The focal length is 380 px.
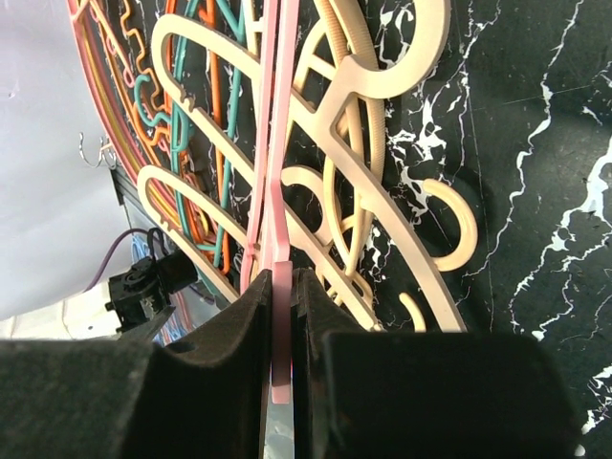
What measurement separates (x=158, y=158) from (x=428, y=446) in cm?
55.4

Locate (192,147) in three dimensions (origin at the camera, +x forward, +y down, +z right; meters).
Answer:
(0.492, -0.112, -0.149)

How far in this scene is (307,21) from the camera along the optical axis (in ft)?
0.909

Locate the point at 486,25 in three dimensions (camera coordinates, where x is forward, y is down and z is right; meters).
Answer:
(0.197, -0.110, 0.095)

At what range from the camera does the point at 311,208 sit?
1.189 feet

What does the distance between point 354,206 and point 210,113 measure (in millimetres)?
191

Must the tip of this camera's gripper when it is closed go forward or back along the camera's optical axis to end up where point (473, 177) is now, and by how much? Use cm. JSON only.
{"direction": "forward", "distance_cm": 8.6}

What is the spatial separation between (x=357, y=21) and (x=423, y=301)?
0.212m

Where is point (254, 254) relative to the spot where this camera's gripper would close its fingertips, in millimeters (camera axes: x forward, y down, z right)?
(235, 5, -45)

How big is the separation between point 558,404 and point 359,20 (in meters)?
0.254

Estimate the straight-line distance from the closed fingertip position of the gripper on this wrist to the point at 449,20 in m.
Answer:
0.153

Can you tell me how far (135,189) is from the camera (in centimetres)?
74.5

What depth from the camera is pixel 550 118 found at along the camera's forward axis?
0.193m

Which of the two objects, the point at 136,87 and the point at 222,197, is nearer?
the point at 222,197

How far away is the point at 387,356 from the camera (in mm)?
32

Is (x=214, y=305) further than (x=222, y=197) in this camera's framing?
Yes

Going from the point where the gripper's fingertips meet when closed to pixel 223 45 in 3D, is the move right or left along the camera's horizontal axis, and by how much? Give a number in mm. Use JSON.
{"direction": "left", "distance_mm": 60}

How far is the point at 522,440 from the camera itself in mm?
28

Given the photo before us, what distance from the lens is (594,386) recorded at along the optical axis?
233 mm

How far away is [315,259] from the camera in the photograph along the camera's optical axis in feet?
1.105

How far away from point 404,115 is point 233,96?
162mm

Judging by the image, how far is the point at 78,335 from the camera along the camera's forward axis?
50.6 cm

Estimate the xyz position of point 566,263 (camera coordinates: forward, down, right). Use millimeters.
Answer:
(216, 18, 151)

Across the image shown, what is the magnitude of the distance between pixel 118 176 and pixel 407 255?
0.711 metres

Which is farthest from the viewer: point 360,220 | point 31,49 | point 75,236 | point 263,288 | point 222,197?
point 75,236

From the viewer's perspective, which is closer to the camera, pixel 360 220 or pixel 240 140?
pixel 360 220

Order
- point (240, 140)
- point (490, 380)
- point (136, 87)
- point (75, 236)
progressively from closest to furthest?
point (490, 380) → point (240, 140) → point (136, 87) → point (75, 236)
